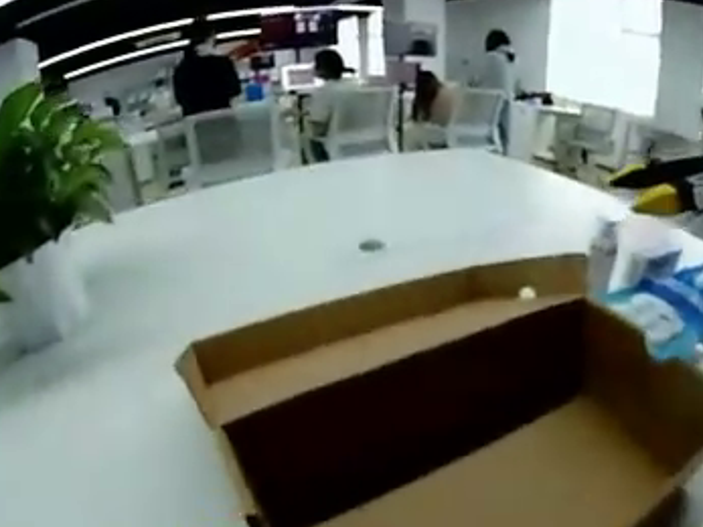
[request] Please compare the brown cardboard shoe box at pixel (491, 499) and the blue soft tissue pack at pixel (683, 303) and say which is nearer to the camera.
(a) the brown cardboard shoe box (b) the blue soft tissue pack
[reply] a
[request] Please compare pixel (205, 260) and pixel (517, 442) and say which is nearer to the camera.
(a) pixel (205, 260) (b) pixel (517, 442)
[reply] b
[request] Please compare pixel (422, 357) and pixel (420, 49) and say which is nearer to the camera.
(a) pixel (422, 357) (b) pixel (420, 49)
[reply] a
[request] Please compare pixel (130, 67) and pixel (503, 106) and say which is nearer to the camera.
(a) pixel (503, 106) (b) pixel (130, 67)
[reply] a
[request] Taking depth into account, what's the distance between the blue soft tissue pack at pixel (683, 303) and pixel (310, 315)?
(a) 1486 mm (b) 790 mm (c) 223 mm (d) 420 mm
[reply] d
